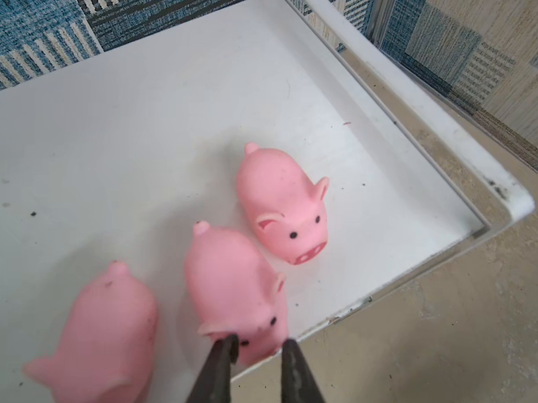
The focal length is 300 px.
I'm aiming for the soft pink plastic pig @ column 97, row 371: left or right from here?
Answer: Left
